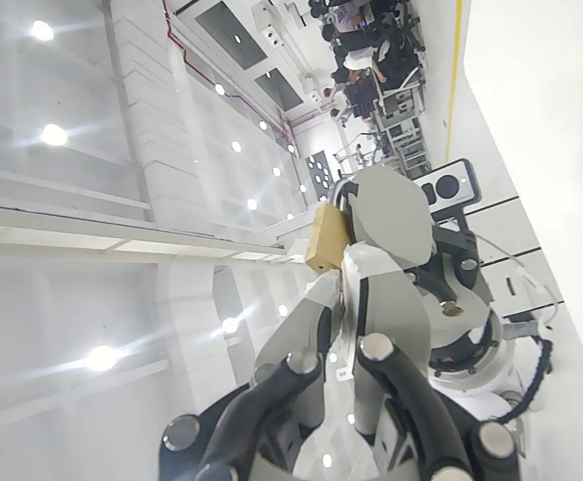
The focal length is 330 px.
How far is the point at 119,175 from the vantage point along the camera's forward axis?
424.9 cm

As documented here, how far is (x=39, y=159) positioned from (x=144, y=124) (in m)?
1.391

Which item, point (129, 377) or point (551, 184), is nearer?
point (551, 184)

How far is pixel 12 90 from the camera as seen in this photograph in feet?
11.055

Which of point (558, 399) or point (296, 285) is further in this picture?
point (296, 285)

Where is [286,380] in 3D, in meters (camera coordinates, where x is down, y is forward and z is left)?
(0.041, 0.092, 0.001)

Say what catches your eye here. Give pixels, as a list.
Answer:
- padlock (326, 239)
- thin silver key (343, 296)

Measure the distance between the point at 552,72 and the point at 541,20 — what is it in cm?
5.2

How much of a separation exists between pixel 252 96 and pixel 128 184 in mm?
4183

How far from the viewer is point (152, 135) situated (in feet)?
14.586

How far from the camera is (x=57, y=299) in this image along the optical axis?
308.6cm

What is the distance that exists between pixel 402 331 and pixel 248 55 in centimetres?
801.5

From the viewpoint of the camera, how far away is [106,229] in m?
3.052

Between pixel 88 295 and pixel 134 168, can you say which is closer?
pixel 88 295

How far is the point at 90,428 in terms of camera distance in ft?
9.384

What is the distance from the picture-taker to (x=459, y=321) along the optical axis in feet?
0.682

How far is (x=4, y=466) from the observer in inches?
88.89

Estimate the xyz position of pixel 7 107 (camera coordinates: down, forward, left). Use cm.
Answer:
(-128.6, 326.9, 273.1)
